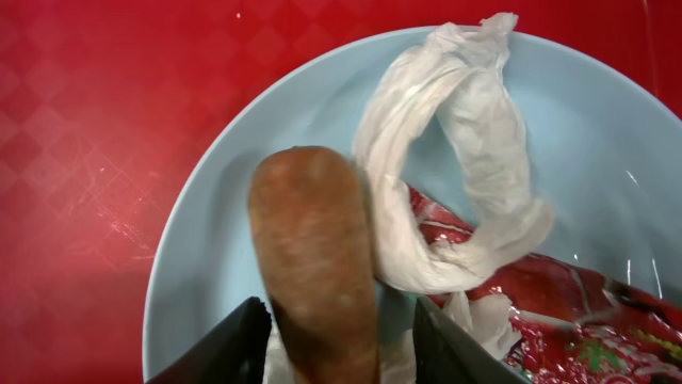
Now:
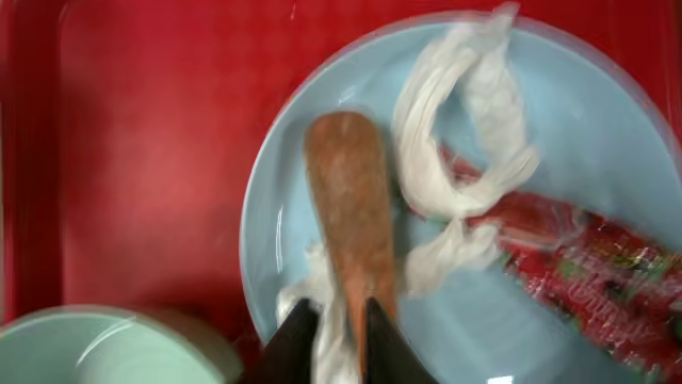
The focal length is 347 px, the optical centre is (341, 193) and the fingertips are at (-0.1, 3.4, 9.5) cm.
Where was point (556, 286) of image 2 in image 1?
[583, 376]
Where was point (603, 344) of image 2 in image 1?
out of view
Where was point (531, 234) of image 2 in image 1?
[544, 306]
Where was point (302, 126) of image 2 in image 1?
[247, 166]
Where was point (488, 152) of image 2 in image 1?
[481, 201]
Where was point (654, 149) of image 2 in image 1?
out of view
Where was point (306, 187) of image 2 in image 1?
[254, 259]
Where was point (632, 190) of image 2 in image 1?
[680, 254]
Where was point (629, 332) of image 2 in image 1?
out of view
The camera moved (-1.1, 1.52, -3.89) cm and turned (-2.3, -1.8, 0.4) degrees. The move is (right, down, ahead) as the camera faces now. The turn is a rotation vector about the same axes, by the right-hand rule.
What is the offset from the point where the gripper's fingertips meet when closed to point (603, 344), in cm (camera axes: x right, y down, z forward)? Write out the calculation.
Match in image 1: out of view, so can't triangulate
Depth ≈ 14.3 cm
Right of the camera ≈ 11.0 cm
Down from the camera ≈ 6.3 cm
From the fingertips = (right, down, depth) - fingertips = (11.0, 6.3, 14.3) - (-0.1, 3.4, 9.5) = (11.1, 2.9, 4.8) cm
If I closed now, would that point be between the fingertips? no
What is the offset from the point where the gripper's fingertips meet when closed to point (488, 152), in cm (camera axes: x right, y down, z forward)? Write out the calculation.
Match in image 1: (481, 201)
Lens distortion: small
Without the rotation = (481, 201) rotated by (2.3, 1.8, -0.4) degrees = (494, 186)
Shift in y = 186 - 152 = 34 px
Pixels from centre = 186 - 193 = -7 px
Depth = (focal length · move down - pixels from centre · move ahead) / shift = (347 · 1.52 - (-7) · (-3.89)) / 34 = (527.44 - 27.23) / 34 = 500.21 / 34 = 14.7 cm
Right of the camera = (x - centre x) · depth / focal length = (488 - 341) · 14.7 / 347 = 6.2 cm
Down from the camera = (y - centre y) · depth / focal length = (152 - 193) · 14.7 / 347 = -1.7 cm
From the fingertips = (right, down, depth) - fingertips = (6.2, -1.7, 14.7) - (-0.1, 3.4, 9.5) = (6.3, -5.1, 5.2) cm
If I closed now, would that point be between the fingertips? no
